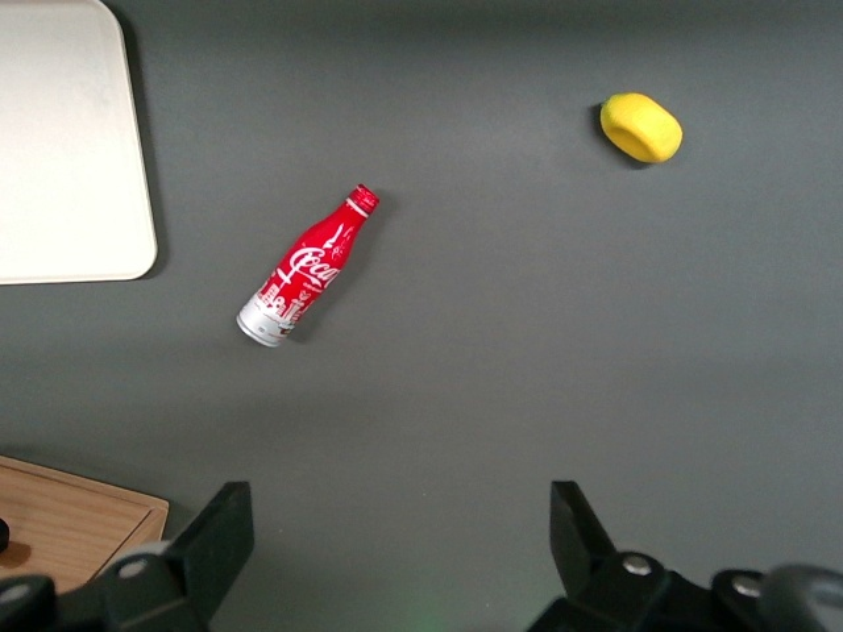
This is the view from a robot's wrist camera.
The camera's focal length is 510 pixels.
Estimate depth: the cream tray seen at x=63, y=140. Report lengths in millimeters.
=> Roughly 499 mm from the viewpoint.
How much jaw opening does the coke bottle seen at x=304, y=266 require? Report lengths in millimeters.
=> Probably around 51 mm.
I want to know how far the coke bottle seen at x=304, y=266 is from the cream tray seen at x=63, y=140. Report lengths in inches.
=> They're about 10.8 in apart.
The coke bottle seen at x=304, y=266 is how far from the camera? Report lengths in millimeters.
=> Roughly 489 mm.
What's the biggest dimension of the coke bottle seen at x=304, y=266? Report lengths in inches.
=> 7.4 in or so.
